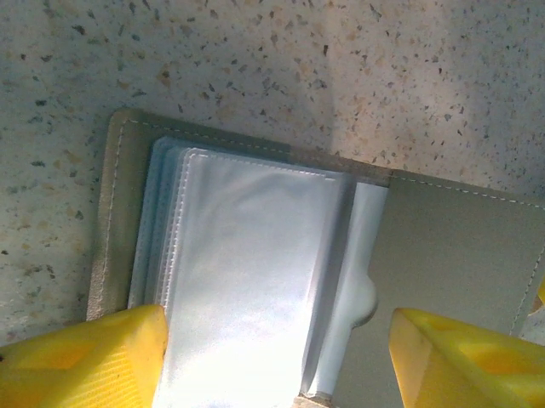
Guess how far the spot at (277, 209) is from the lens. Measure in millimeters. 106 millimeters, roughly.
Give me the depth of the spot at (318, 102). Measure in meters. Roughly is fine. Approximately 0.12 meters.
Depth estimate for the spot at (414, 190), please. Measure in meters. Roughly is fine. Approximately 0.12 meters.
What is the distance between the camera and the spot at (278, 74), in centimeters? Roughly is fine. 11 centimeters from the camera.
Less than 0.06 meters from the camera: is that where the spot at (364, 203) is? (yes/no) No
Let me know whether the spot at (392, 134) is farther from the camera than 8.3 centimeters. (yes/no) Yes
